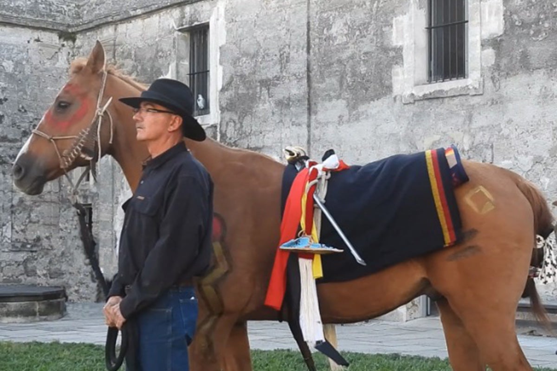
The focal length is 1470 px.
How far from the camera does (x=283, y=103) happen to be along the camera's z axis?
22.6 meters

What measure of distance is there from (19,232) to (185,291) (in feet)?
74.1

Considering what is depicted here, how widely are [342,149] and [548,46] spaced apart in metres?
4.36

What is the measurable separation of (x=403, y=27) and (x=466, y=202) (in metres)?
12.6

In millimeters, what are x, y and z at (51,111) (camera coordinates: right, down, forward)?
(-1245, -408, 8073)

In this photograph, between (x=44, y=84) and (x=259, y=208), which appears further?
(x=44, y=84)

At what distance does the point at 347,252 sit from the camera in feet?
25.3

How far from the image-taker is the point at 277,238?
25.4 feet

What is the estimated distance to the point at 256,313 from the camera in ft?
25.3

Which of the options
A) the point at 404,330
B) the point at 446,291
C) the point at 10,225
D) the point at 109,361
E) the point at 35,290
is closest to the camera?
the point at 109,361

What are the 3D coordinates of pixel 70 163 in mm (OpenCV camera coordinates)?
(-1121, -119, 7953)

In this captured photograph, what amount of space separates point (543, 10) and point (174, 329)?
12744 millimetres

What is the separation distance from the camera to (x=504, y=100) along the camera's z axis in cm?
1841

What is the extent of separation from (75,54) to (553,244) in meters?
21.7

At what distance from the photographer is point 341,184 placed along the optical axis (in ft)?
26.0

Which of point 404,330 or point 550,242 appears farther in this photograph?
point 404,330

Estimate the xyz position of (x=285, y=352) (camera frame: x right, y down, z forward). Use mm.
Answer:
(69, 1606, 14178)

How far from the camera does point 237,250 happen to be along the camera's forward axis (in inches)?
296

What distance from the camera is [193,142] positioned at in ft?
26.2

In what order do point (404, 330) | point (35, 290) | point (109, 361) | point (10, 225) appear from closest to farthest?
point (109, 361)
point (404, 330)
point (35, 290)
point (10, 225)

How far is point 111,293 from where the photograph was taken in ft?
19.7

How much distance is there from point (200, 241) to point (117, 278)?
382 millimetres

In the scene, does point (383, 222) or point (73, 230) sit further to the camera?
point (73, 230)
